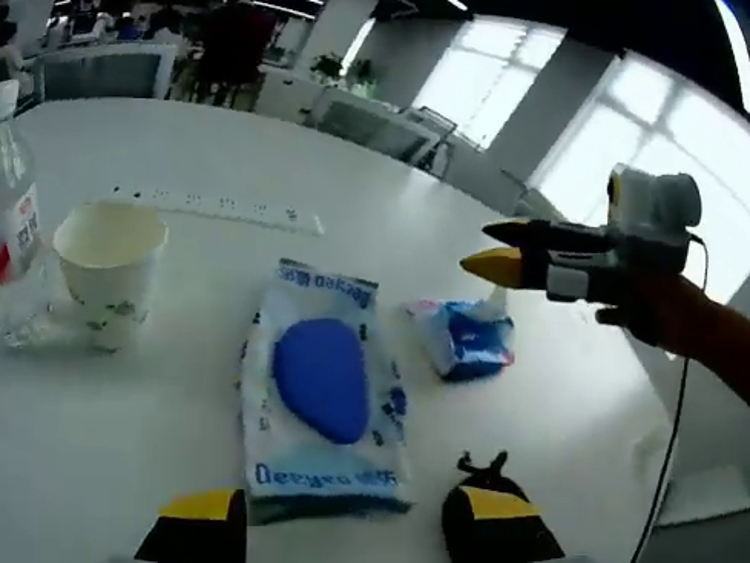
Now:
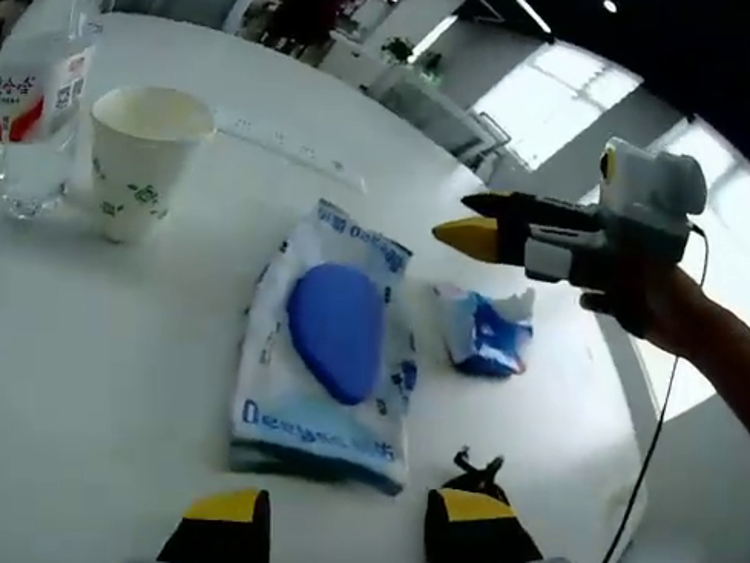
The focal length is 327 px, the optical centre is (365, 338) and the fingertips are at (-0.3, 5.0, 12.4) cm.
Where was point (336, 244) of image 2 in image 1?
[305, 299]
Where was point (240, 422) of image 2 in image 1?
[255, 484]
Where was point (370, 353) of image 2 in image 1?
[358, 392]
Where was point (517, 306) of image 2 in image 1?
[491, 304]
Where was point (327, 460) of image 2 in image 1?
[336, 498]
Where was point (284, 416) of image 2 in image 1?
[292, 470]
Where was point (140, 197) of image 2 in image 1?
[119, 311]
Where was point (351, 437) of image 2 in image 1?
[354, 472]
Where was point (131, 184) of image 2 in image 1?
[109, 305]
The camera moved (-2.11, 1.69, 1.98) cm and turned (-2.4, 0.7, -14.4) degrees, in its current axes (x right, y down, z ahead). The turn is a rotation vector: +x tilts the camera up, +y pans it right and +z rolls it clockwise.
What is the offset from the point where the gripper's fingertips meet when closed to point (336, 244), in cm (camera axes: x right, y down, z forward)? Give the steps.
Match in image 1: (305, 299)
Lens distortion: too large to triangulate
Depth by eye ≈ 25.1 cm
Right of the camera ≈ -2.3 cm
Down from the camera ≈ -7.4 cm
From the fingertips = (right, down, depth) - fingertips = (-2.3, -7.4, 25.1) - (-0.3, 5.0, 12.4) = (-2.0, -12.4, 12.7) cm
Between the fingers? no
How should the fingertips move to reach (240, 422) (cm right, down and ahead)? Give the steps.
Match in image 1: (255, 484)
Lens distortion: too large to triangulate
Depth by eye ≈ 15.2 cm
Right of the camera ≈ -6.3 cm
Down from the camera ≈ 4.3 cm
From the fingertips = (right, down, depth) - fingertips = (-6.3, 4.3, 15.2) - (-0.3, 5.0, 12.4) = (-6.0, -0.7, 2.8) cm
Between the fingers? no
